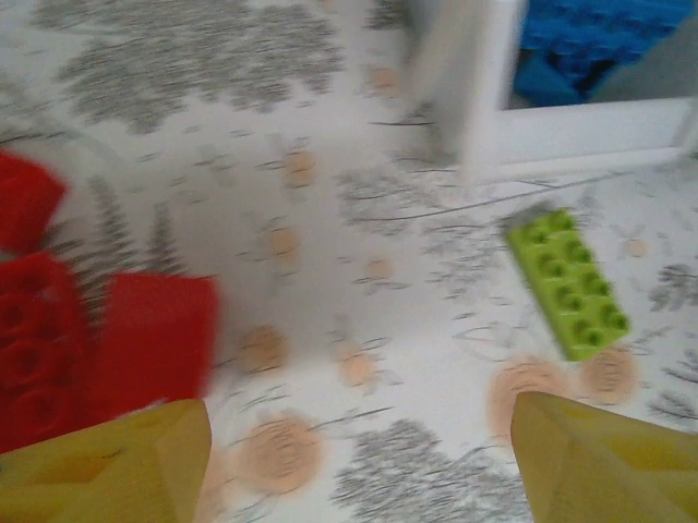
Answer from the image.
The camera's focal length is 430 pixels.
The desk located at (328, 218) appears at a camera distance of 7.2 inches.
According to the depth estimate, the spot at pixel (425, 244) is 7.4 inches from the camera.
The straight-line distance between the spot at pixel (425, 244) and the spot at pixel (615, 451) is 5.0 inches.
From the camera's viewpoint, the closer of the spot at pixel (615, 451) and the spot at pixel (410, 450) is the spot at pixel (615, 451).
